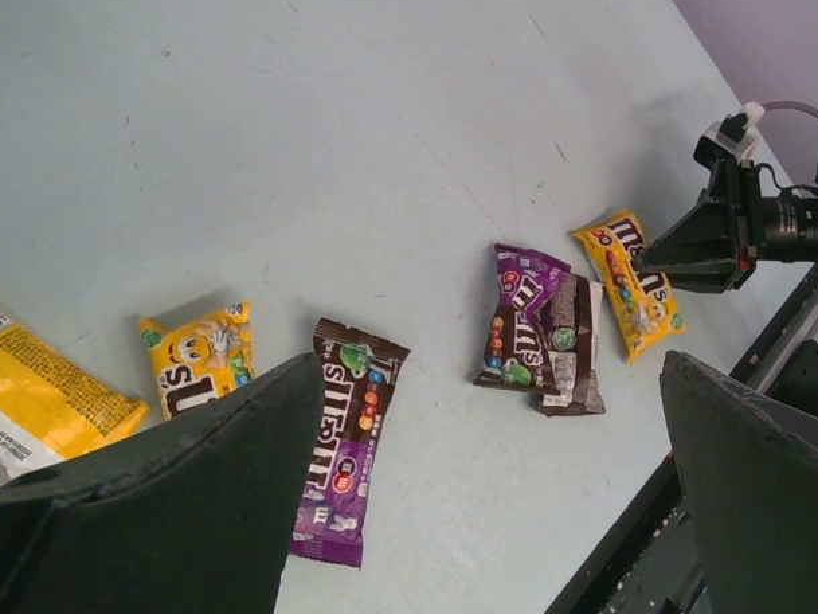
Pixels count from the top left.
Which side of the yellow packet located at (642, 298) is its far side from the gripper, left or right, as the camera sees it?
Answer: Right
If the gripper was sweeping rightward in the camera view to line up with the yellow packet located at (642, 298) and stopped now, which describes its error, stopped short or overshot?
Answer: Stopped short
